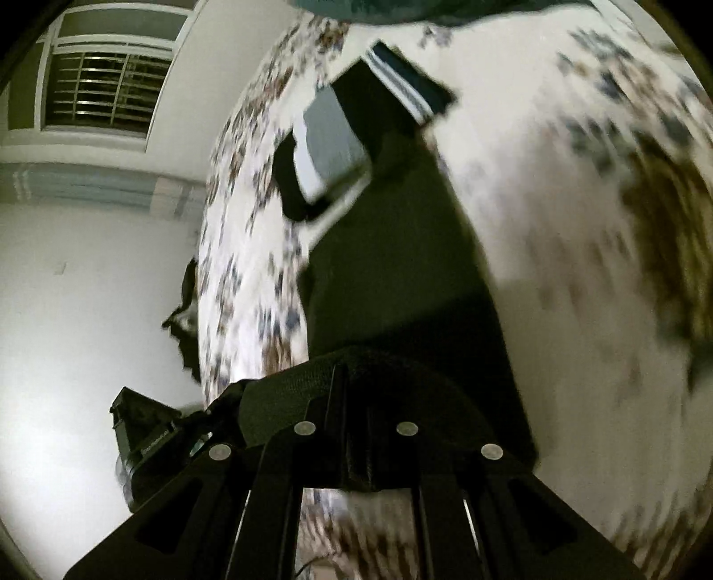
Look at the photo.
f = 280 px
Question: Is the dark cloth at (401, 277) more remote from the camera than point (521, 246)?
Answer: Yes

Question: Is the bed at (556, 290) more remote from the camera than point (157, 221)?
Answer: No

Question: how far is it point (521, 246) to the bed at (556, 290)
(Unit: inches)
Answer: Estimated: 1.9 in.

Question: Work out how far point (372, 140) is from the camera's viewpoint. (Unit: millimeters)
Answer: I'd estimate 284 mm.

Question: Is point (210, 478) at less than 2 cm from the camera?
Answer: No

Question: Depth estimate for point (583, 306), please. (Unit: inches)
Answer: It's 6.1 in away.

